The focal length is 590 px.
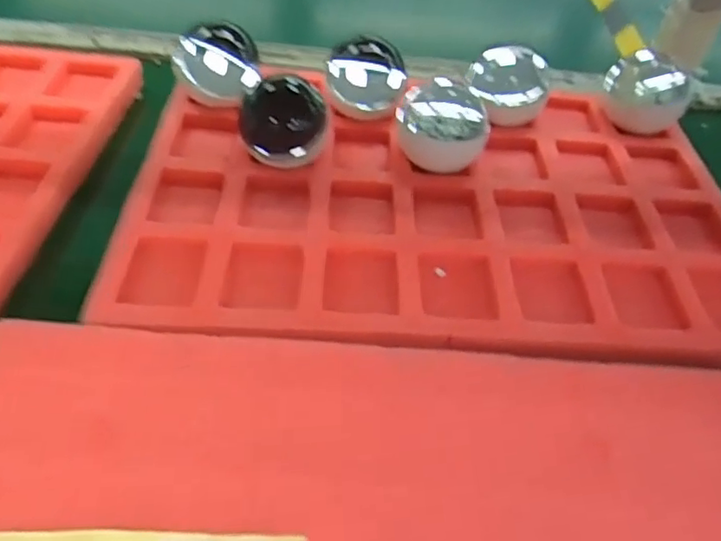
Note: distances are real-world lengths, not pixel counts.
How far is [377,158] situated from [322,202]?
0.313 ft

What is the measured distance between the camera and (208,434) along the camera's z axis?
339 mm

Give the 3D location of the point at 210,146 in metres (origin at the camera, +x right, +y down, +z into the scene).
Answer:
(-0.133, -0.109, 0.522)

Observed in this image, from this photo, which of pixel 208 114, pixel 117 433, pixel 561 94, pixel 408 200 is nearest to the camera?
pixel 117 433

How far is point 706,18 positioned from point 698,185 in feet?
0.655

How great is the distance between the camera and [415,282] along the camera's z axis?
0.422 m

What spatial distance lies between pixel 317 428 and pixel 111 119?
35.5 cm

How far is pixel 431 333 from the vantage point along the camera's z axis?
0.392m

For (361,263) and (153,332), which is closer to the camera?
(153,332)

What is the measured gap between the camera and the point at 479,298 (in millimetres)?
411

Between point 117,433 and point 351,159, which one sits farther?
point 351,159

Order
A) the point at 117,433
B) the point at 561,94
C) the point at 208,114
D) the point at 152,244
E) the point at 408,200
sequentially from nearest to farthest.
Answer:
the point at 117,433, the point at 152,244, the point at 408,200, the point at 208,114, the point at 561,94

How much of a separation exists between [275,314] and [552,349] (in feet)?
0.605

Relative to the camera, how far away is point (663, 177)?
523mm

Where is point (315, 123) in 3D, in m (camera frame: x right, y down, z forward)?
(-0.038, -0.122, 0.486)

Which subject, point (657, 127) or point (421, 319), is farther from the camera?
point (657, 127)

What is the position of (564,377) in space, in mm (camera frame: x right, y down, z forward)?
(130, 68, 370)

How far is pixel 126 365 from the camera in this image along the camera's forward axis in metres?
0.354

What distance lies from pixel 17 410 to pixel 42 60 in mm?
409

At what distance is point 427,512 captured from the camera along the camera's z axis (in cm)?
31.1

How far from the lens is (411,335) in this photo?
391 mm

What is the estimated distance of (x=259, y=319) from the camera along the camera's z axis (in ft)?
1.276

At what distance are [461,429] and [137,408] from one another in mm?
189
